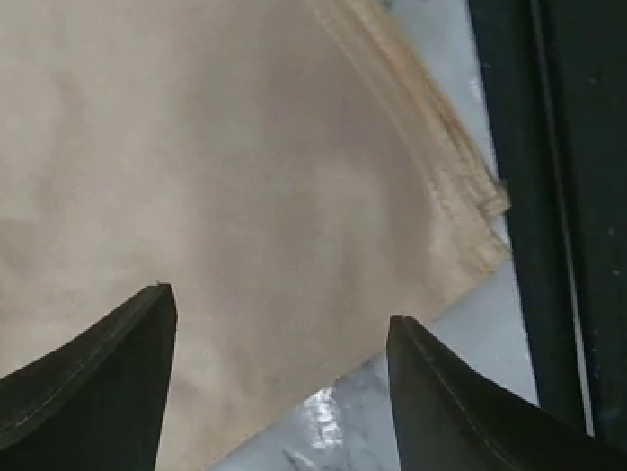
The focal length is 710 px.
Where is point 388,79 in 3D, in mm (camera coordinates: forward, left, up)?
(192, -20, 42)

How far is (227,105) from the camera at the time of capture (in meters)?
0.198

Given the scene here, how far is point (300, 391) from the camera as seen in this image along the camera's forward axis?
0.695ft

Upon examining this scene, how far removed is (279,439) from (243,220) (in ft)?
0.226

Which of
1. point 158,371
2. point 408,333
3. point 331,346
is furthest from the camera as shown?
point 331,346

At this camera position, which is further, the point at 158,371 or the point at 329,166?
the point at 329,166

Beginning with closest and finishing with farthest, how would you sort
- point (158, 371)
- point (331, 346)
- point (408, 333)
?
1. point (408, 333)
2. point (158, 371)
3. point (331, 346)

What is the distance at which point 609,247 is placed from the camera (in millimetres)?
194

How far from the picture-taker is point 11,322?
217 mm

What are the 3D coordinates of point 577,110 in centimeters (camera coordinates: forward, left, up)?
(18.9, -7.1, 3.3)

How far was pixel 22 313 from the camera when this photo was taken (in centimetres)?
21.6

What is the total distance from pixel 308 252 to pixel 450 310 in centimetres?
4.4

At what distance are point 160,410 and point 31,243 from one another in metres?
0.087

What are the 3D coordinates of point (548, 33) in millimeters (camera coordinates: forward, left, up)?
(187, -62, 53)

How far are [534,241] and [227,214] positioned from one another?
87 mm

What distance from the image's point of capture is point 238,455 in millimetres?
218

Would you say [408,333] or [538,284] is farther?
[538,284]

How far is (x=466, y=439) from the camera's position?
8.2cm

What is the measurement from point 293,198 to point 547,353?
85mm

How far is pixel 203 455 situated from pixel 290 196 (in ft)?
0.284

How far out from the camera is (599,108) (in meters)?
0.188

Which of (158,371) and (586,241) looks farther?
(586,241)

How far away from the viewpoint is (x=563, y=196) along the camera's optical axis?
7.64 inches
